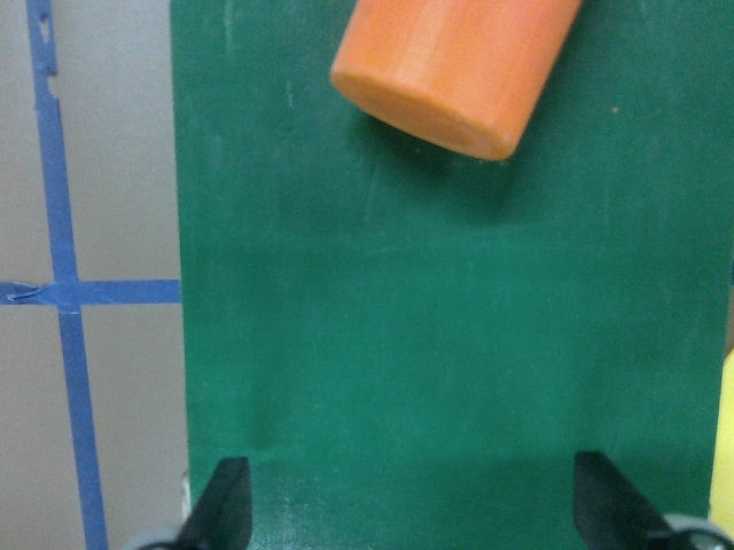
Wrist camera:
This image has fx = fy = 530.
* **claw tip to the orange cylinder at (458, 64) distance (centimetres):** 11.3
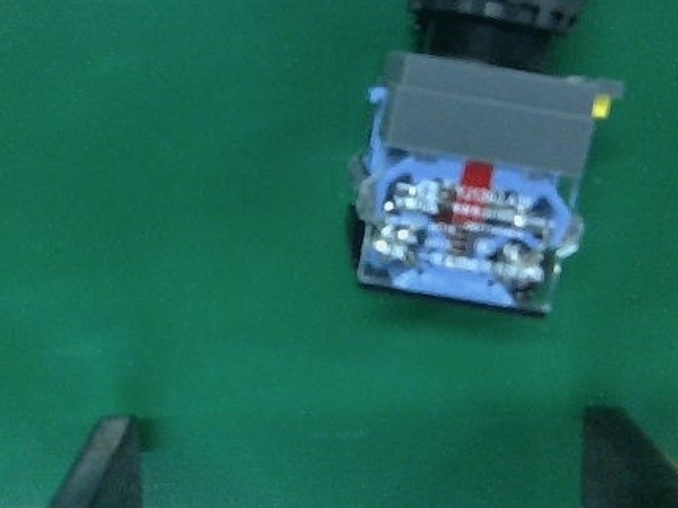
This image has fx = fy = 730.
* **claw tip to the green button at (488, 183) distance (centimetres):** 7.0
